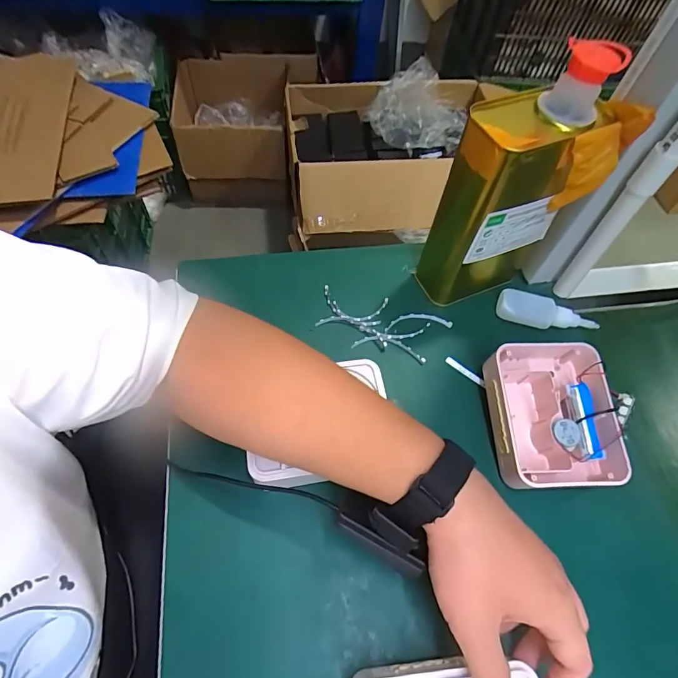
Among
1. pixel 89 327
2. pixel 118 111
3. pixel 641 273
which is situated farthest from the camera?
pixel 118 111

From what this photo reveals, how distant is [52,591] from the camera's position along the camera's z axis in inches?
11.92

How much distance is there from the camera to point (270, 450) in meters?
0.306

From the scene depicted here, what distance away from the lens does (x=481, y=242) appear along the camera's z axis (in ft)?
1.284

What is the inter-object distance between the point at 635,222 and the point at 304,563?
182.6 centimetres

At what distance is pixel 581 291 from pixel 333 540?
1.624 feet

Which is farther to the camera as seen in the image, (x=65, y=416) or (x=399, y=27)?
(x=399, y=27)

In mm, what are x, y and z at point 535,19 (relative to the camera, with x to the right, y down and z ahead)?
(541, -883, 1161)

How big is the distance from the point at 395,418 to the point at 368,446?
28 millimetres

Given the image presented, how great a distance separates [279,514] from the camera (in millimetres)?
360

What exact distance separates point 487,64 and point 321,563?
142.2 centimetres

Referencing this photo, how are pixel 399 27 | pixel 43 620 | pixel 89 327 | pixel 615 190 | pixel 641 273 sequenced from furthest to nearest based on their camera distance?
pixel 399 27 > pixel 641 273 > pixel 615 190 > pixel 43 620 > pixel 89 327

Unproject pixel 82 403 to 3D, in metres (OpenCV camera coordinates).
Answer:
(-0.170, 0.042, 0.278)

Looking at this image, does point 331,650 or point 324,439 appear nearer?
point 324,439

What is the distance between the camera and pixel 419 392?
1.471 ft

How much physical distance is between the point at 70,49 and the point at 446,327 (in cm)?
141.3

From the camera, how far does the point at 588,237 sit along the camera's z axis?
0.429m

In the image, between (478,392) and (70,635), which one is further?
(478,392)

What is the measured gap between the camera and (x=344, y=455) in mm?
283

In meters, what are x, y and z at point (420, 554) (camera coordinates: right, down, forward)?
(0.055, 0.145, 0.283)

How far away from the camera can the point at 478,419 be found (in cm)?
43.6

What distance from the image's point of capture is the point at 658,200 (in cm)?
155.9

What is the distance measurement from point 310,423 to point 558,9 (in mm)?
1434
